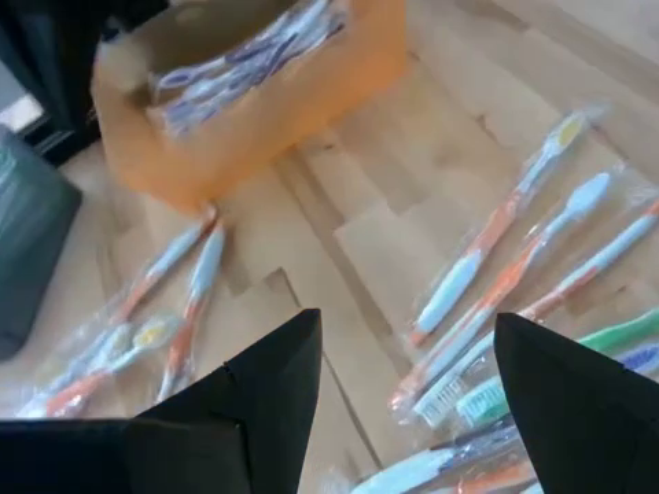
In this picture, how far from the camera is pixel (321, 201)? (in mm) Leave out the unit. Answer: 338
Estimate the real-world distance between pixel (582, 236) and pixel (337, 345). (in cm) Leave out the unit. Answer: 16.1
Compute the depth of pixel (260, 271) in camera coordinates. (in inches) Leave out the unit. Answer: 13.0
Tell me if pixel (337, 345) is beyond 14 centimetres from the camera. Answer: Yes
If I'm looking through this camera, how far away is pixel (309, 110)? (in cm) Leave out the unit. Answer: 35.9
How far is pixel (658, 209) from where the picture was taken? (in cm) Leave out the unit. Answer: 23.6
